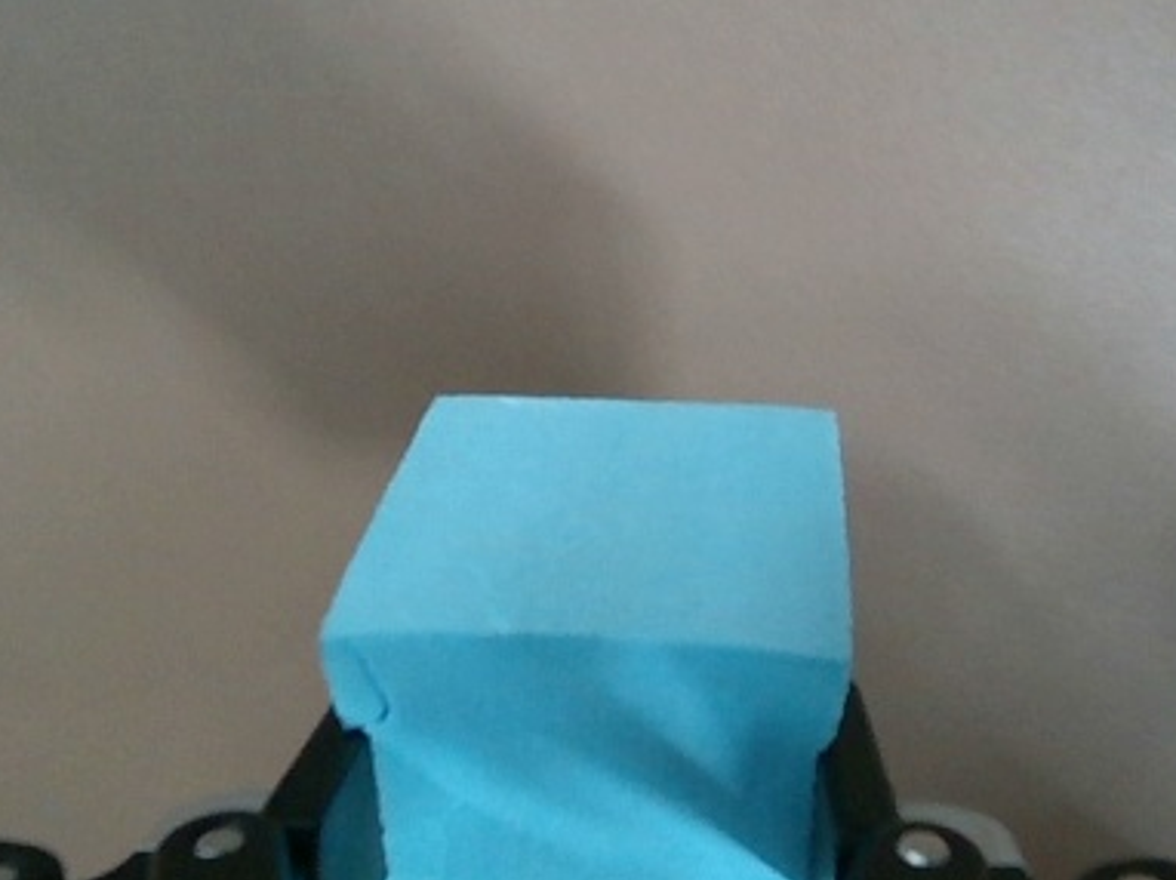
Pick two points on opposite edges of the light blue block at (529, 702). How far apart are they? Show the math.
Physical size: about 5.5 cm
Endpoints: (337, 695), (838, 715)
Size in pixels = sqrt((838 - 337)^2 + (715 - 695)^2) = 501 px
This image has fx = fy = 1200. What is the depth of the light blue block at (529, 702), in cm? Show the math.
Depth = focal length * physical size / size in pixels = 1200 * 5.5 / 501 = 13.2 cm
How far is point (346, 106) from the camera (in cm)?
24.8
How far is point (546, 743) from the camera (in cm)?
13.2
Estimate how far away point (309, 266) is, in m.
0.26
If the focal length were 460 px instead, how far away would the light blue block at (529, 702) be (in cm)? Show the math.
Depth = focal length * physical size / size in pixels = 460 * 5.5 / 501 = 5.0 cm
